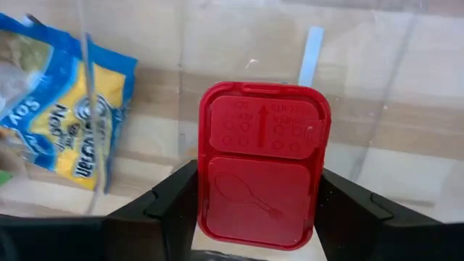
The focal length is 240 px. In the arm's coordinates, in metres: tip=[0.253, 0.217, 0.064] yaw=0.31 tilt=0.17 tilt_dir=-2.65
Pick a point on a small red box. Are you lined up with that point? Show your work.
Small red box: pixel (263, 130)
Spot straight below the gripper: (254, 171)
Gap right in the image ≈ 0.003 m
Gap up in the image ≈ 0.026 m
Image right, in the arm's axes = (cos(yaw), sin(yaw)) = (cos(0.31), sin(0.31)) = (0.952, 0.305)
Image up, in the arm's axes = (-sin(yaw), cos(yaw)) = (-0.305, 0.952)
Move = gap right × image right + gap up × image up = 0.003 × (0.952, 0.305) + 0.026 × (-0.305, 0.952) = (-0.005, 0.026) m
Goal = tip + move = (0.253, 0.217) + (-0.005, 0.026) = (0.248, 0.243) m
Length of the move = √((-0.005)² + 0.026²) = 0.026 m
Lined up (within 0.02 m)? 0.026 ≥ 0.02, so no
